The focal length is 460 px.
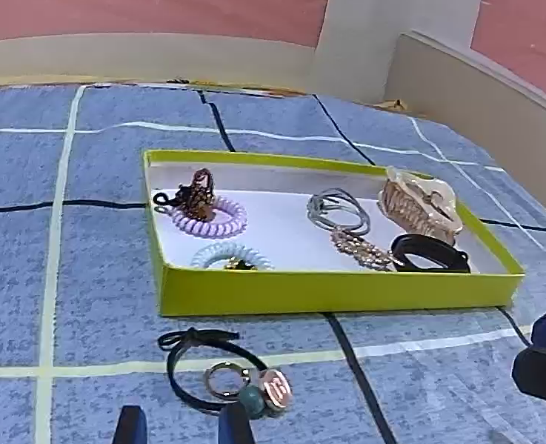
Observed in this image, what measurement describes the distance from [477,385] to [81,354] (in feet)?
0.759

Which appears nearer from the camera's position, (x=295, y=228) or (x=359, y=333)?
(x=359, y=333)

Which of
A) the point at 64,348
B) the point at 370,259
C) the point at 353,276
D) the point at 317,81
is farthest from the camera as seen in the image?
the point at 317,81

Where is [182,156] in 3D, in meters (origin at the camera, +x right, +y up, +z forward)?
(-0.069, 0.052, 0.349)

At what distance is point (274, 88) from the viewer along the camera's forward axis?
1574 millimetres

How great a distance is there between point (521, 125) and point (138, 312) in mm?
1167

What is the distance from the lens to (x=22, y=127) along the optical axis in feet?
1.378

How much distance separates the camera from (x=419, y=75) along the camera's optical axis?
1478 mm

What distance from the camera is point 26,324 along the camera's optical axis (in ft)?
0.688

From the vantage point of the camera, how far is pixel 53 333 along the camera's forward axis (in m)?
0.210

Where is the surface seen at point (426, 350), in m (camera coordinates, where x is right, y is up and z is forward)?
(0.097, -0.075, 0.263)

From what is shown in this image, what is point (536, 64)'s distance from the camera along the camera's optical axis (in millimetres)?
1055

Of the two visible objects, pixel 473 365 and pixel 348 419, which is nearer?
pixel 348 419

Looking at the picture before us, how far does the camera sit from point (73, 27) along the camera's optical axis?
126.1cm

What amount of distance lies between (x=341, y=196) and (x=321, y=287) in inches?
5.73

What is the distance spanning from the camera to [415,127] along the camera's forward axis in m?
0.679

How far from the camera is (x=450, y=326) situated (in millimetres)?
291

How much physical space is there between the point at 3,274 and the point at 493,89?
1.299 meters

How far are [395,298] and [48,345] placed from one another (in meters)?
0.206

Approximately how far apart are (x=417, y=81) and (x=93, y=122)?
131.4cm

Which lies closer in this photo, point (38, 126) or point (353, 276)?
point (353, 276)

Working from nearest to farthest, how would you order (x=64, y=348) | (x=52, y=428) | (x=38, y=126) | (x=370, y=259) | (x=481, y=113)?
(x=52, y=428) < (x=64, y=348) < (x=370, y=259) < (x=38, y=126) < (x=481, y=113)

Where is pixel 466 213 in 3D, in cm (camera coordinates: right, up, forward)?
(17.8, 1.3, 39.1)
